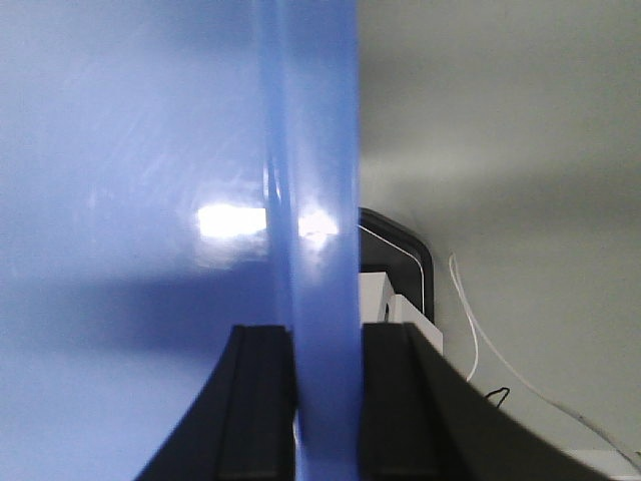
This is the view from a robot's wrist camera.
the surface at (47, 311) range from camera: 0.162 m
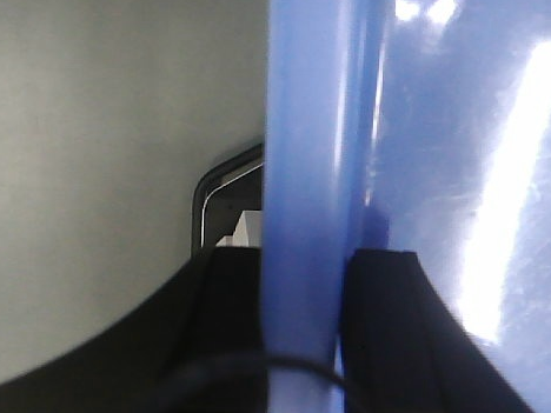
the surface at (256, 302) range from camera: 0.098 m
